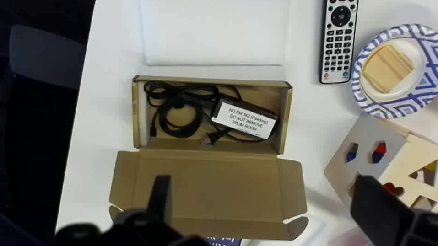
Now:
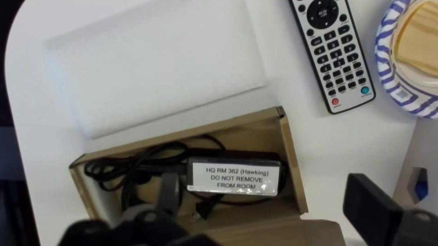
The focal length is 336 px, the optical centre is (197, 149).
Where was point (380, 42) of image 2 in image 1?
[359, 60]
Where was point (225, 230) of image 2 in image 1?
[224, 154]
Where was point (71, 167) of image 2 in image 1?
[134, 81]
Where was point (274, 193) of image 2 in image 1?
[266, 137]
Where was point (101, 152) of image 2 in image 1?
[158, 77]
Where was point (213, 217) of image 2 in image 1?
[217, 144]
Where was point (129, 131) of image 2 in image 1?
[178, 68]
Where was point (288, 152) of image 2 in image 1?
[285, 111]
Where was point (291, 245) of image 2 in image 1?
[268, 171]
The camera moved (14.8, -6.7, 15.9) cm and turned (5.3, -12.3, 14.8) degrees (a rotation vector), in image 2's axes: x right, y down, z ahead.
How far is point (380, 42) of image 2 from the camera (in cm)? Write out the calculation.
In image 1: (359, 60)
Lens distortion: small
Corrected for the turn = (359, 60) rotated by (-5.3, 12.3, -14.8) degrees = (424, 31)
Parallax in x = 424 - 380 = 44 px
Pixels from centre = 424 - 197 = 227 px
Depth = (focal length · move right - pixels from centre · move ahead) / parallax = (336 · 14.8 - 227 · 15.9) / 44 = (4972.8 - 3609.3) / 44 = 1363.5 / 44 = 31.0 cm
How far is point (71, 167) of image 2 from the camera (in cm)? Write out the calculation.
In image 1: (134, 81)
Lens distortion: small
Corrected for the turn = (134, 81) rotated by (-5.3, 12.3, -14.8) degrees = (196, 122)
Parallax in x = 196 - 71 = 125 px
Pixels from centre = 196 - 197 = -1 px
Depth = (focal length · move right - pixels from centre · move ahead) / parallax = (336 · 14.8 - (-1) · 15.9) / 125 = (4972.8 - (-15.9)) / 125 = 4988.7 / 125 = 39.9 cm
